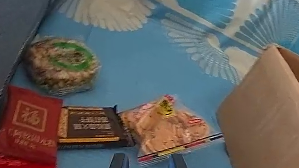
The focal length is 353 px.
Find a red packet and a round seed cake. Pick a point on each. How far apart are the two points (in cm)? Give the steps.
Red packet: at (29, 123), depth: about 28.7 cm
Round seed cake: at (60, 64), depth: about 37.5 cm
Difference in the image plane: about 5.4 cm
Depth difference = 37.5 - 28.7 = 8.8 cm
Straight-line distance = sqrt(difference in the image plane^2 + depth difference^2) = sqrt(5.4^2 + 8.8^2) = 10.3 cm
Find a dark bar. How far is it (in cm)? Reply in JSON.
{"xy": [93, 127], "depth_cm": 33.1}
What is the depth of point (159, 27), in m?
0.62
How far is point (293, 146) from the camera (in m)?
0.32
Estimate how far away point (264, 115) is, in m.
0.39
